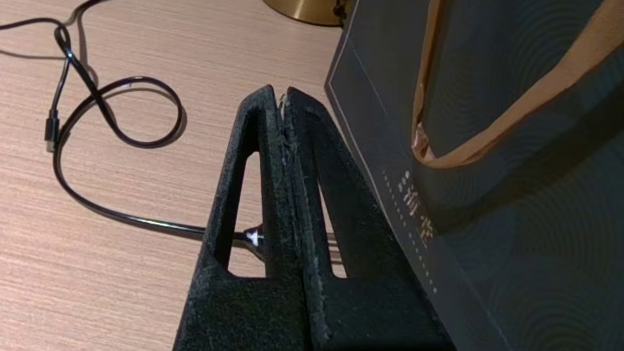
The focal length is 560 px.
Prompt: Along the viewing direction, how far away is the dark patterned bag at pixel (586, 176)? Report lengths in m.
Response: 0.221

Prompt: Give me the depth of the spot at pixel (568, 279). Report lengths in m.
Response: 0.233

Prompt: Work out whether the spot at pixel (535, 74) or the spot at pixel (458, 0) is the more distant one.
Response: spot at pixel (458, 0)

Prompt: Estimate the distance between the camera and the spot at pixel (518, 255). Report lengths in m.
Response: 0.258

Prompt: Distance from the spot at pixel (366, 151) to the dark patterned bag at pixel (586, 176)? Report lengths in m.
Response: 0.177

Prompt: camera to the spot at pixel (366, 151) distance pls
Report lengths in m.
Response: 0.386

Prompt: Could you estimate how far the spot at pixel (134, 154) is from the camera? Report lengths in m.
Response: 0.361

